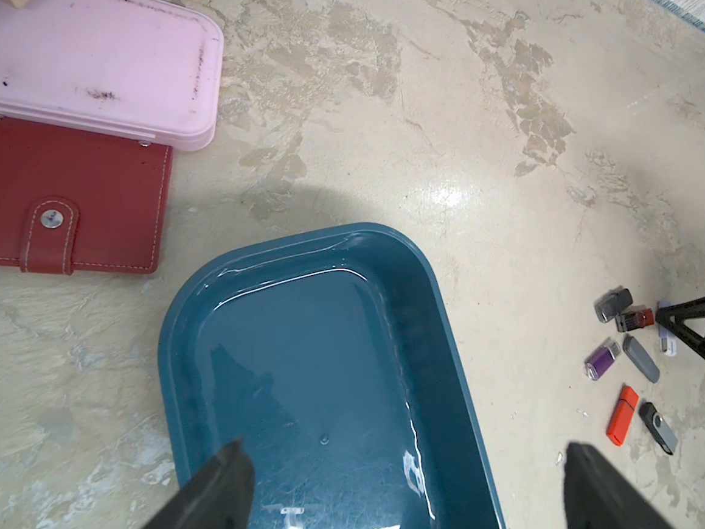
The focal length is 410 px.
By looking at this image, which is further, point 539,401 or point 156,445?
point 539,401

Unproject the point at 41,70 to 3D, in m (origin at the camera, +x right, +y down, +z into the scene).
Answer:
(-0.172, -0.104, 0.253)

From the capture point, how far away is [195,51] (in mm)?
283

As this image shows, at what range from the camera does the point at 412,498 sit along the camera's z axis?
0.305 m

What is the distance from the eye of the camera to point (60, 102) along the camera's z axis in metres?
0.253

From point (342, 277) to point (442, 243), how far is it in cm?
9.7

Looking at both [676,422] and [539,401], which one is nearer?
[539,401]

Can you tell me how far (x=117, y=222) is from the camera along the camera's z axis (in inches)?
10.36

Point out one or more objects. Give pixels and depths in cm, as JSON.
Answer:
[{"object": "flat red case", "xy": [44, 195], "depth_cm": 25.3}]

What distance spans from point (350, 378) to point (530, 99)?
0.340 m

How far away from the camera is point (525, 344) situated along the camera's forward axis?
0.363m

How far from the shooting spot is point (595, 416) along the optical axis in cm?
37.7

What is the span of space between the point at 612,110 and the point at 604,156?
7.3cm

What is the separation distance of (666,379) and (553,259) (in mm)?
198

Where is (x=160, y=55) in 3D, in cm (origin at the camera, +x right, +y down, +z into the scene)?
(-12.0, -12.6, 27.5)

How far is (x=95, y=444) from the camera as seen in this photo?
25.8 cm

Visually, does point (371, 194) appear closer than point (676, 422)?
Yes

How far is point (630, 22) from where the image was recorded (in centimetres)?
53.0
